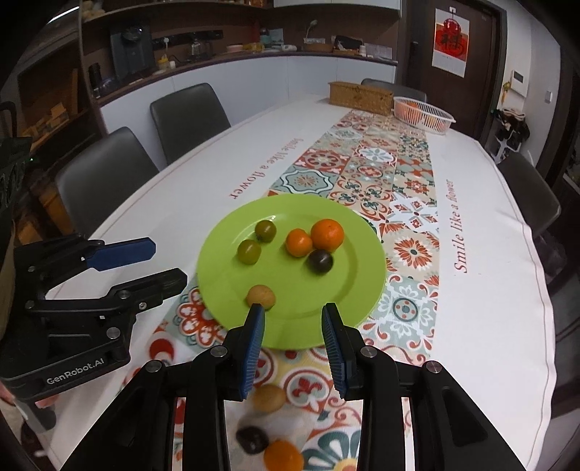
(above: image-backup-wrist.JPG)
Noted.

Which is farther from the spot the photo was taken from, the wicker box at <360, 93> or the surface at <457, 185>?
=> The wicker box at <360, 93>.
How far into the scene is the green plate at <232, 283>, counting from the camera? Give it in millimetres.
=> 245mm.
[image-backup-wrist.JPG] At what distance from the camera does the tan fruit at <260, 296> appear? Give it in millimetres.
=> 214mm.
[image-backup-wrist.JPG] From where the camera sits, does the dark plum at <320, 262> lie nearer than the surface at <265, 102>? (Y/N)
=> Y.
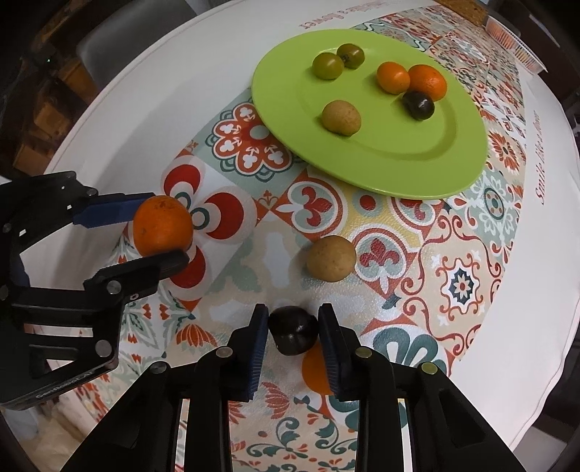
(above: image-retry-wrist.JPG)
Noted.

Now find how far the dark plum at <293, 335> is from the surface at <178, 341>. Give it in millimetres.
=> 92mm.
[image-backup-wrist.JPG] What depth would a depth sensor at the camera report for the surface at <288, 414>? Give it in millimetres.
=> 162mm.
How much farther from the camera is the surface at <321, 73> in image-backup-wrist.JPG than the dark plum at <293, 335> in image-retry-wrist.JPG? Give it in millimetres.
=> 1277mm.
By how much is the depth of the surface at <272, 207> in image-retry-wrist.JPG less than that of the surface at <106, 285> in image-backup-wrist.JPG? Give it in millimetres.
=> 100mm.
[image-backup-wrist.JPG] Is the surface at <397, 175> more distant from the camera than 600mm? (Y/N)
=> N.
